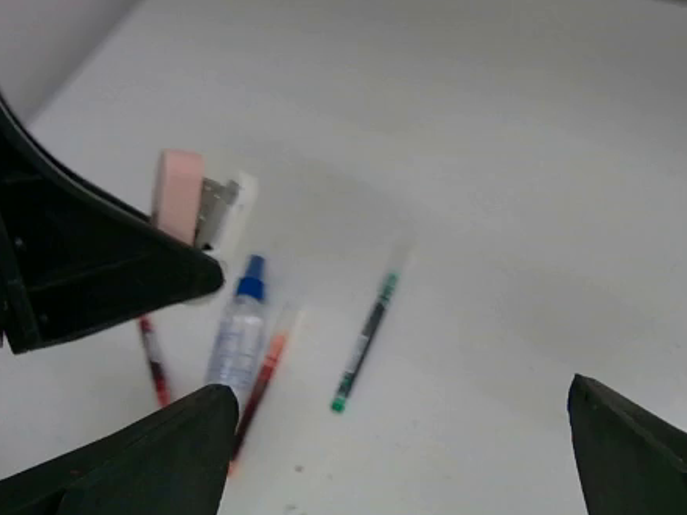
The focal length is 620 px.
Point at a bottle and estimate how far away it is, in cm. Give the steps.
Position in the image: (238, 348)
Edge pixels: (220, 324), (263, 335)
Size in the image = √((263 − 220)² + (335 − 324)²) = 44 px
Physical size ≈ 3.5 cm
Distance from the camera = focal length × physical size ÷ size in the image = 620 × 3.5 ÷ 44 = 49.3 cm
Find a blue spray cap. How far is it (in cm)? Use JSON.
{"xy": [252, 286], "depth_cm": 48.7}
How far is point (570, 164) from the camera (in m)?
0.48
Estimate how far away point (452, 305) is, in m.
0.46
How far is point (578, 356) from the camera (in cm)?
41.8
